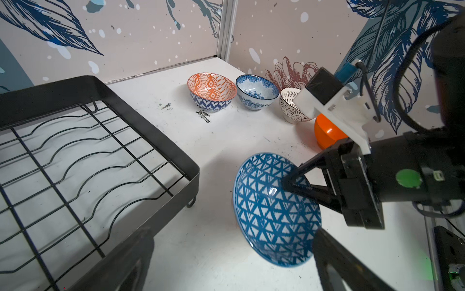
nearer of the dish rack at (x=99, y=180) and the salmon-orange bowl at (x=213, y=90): the dish rack
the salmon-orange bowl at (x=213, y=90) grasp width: 11.9 cm
